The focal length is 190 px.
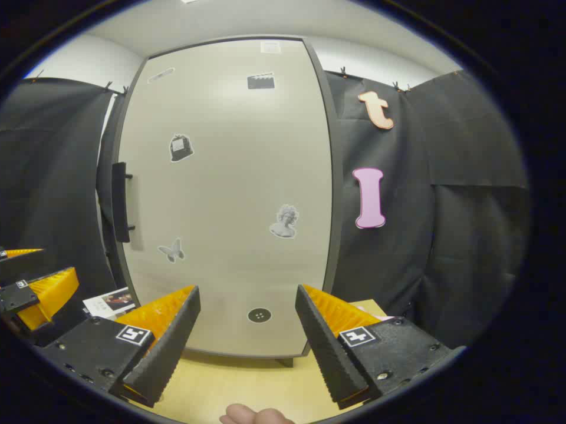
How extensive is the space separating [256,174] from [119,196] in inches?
8.61

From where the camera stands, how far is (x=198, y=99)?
0.766ft

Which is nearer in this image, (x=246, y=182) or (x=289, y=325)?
(x=246, y=182)

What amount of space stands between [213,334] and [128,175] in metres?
0.381

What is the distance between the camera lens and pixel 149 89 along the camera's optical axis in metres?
0.221

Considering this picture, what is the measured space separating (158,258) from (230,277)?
0.131 m

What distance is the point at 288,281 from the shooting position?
0.910 ft

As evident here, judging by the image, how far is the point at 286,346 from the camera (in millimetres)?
307

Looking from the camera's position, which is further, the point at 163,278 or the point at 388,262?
the point at 388,262

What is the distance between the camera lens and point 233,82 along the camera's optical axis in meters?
0.233

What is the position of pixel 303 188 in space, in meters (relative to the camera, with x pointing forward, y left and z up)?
(0.260, -0.029, 0.036)

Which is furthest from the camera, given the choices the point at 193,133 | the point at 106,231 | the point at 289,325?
the point at 106,231

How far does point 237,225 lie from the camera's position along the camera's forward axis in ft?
0.857

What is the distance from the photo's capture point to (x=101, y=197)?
2.213ft

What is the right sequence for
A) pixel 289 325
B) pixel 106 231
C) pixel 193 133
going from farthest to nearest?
pixel 106 231 > pixel 289 325 > pixel 193 133

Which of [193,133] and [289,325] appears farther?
[289,325]

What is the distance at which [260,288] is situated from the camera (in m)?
0.277

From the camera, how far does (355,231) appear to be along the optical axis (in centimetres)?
86.9

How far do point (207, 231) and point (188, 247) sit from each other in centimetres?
4.6

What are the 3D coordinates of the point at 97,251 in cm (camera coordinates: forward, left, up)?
(61.8, 97.0, -24.2)

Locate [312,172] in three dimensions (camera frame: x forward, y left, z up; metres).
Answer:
(0.257, -0.042, 0.062)

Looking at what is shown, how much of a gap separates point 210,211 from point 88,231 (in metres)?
0.930

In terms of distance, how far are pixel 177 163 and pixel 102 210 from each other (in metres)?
0.929
